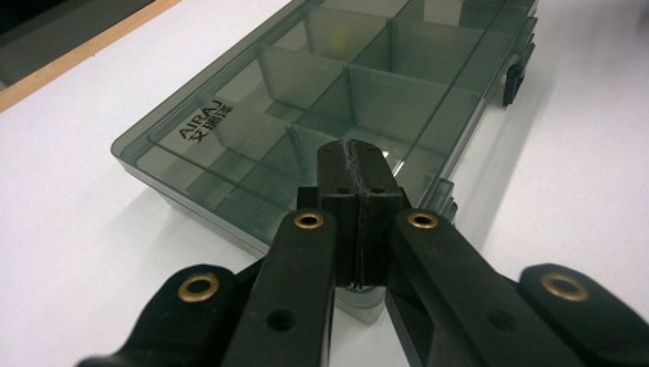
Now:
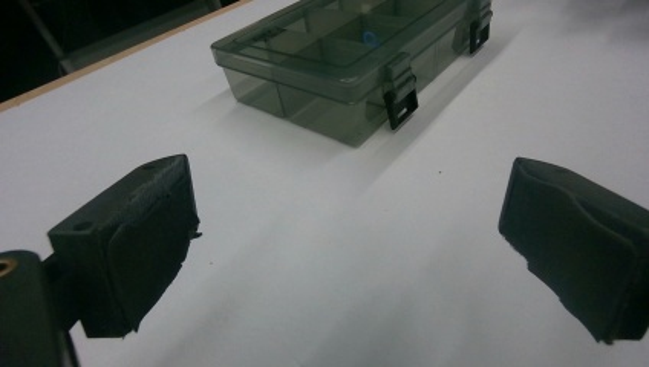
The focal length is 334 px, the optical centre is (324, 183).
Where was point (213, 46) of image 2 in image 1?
[115, 153]
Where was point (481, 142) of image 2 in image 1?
hidden
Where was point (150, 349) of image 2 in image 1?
out of view
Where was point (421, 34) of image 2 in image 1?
[461, 131]
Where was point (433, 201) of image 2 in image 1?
out of view
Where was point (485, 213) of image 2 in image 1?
out of view
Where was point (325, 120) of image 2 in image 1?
hidden
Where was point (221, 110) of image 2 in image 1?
[149, 230]
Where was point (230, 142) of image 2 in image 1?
hidden
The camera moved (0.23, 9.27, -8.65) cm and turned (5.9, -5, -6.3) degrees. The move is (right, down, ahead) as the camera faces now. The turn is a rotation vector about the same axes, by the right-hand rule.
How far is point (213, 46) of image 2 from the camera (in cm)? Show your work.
In image 1: (115, 153)
Lens distortion: small
With the camera's turn undone = (115, 153) rotated by (-5.9, 5, 6.3) degrees = (157, 168)
Shift in y = 168 - 46 = 122 px
Pixels from centre = 168 - 183 = -15 px
Depth = (focal length * move down - pixels from centre * move ahead) / shift = (334 * 9.27 - (-15) * (-8.65)) / 122 = (3096.18 - 129.75) / 122 = 2966.43 / 122 = 24.3 cm
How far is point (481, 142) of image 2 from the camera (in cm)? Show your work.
In image 1: hidden, so can't triangulate
Depth ≈ 19.4 cm
